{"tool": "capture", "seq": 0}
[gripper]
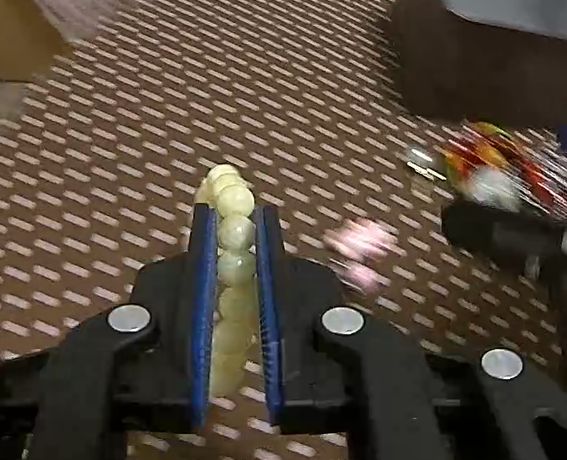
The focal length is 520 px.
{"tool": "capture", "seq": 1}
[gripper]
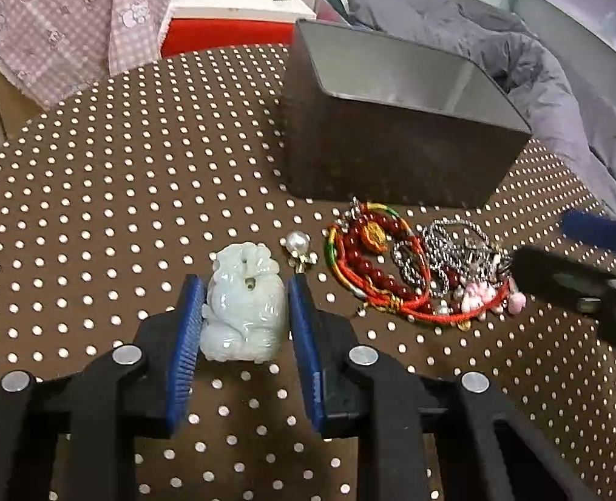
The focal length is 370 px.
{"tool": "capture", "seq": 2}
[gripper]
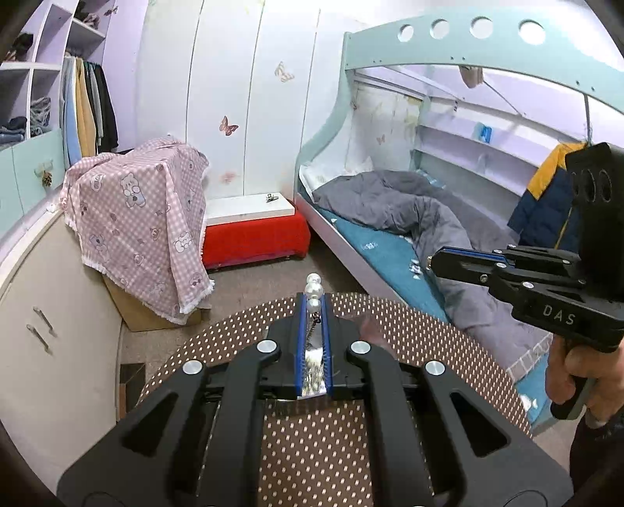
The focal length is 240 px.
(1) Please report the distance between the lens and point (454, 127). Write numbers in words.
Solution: one thousand five hundred sixty-one millimetres
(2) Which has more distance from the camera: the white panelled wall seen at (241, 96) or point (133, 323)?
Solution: the white panelled wall seen at (241, 96)
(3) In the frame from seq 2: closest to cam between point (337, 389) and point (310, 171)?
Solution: point (337, 389)
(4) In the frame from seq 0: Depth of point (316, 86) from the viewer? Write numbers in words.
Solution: two hundred sixty-nine millimetres
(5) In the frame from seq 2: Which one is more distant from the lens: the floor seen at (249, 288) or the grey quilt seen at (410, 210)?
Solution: the floor
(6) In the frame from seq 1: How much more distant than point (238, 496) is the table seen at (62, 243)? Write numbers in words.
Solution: thirty-six millimetres
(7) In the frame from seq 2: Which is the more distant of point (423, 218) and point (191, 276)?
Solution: point (423, 218)
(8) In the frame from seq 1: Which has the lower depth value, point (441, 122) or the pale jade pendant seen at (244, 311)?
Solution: the pale jade pendant seen at (244, 311)
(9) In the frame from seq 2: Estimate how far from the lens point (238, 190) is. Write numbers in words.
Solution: one thousand five hundred eighty-four millimetres
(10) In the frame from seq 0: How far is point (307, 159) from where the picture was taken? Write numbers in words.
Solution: two hundred forty millimetres
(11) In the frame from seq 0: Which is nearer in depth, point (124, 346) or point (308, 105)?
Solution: point (124, 346)
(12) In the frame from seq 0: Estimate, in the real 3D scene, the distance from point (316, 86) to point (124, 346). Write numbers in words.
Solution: two hundred nineteen millimetres
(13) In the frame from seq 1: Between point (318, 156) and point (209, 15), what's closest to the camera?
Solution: point (318, 156)
